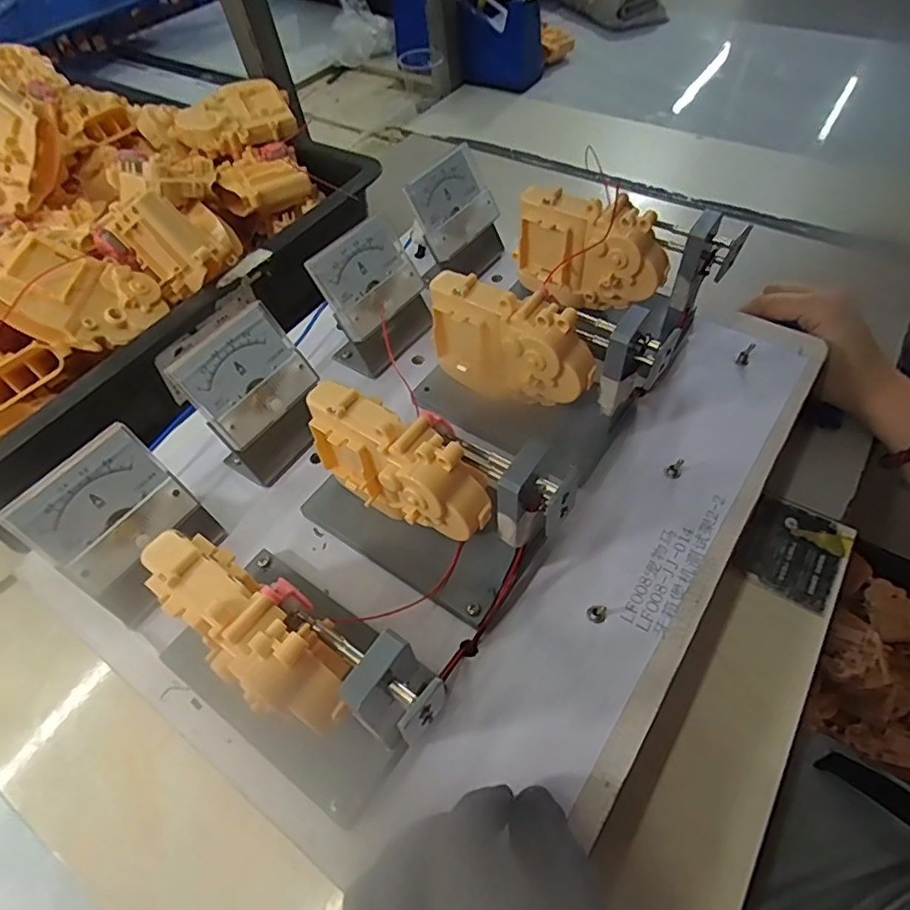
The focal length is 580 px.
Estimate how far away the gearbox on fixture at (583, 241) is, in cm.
36.5
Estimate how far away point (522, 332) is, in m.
0.309
